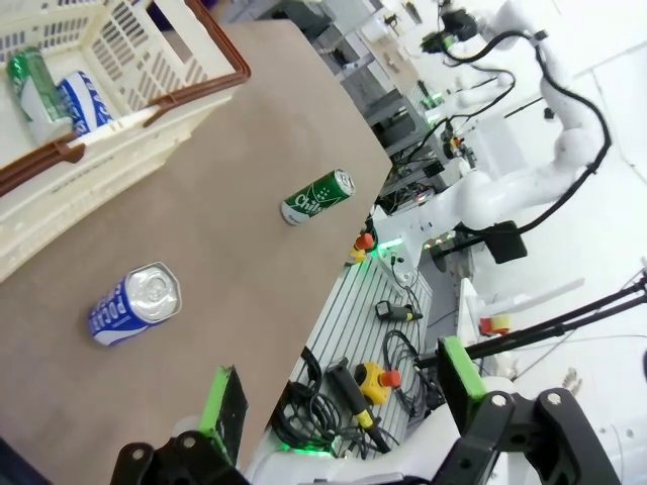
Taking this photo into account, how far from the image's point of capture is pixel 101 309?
0.970 feet

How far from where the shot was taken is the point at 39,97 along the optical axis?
28.5 cm

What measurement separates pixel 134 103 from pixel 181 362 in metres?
0.352

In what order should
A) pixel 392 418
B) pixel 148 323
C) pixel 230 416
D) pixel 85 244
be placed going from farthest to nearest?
pixel 392 418 → pixel 85 244 → pixel 148 323 → pixel 230 416

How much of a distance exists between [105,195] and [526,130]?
15.622 ft

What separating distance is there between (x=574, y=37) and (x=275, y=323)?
4.989 m

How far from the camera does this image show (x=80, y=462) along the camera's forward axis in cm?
26.4

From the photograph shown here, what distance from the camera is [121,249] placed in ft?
1.282

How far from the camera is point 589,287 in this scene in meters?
2.864

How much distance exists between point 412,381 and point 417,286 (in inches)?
15.39

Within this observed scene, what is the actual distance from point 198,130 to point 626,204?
172.99 inches

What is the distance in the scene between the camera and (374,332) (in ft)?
3.279

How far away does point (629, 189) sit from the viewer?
10.580 ft

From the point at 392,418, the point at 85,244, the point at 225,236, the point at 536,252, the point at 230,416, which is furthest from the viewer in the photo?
the point at 536,252

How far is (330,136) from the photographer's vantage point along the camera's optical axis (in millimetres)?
936

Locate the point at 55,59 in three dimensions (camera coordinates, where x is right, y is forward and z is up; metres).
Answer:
(-0.374, 0.334, 0.275)

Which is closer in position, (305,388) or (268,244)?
(268,244)

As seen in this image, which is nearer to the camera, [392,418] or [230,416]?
[230,416]

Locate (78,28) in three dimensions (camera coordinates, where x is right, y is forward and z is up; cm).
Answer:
(-35.6, 34.5, 32.8)

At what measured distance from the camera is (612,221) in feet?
10.374

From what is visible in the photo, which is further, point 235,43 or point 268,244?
point 235,43

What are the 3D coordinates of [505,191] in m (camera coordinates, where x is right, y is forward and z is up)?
(0.471, 0.897, 0.191)

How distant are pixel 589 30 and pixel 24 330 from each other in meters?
5.345
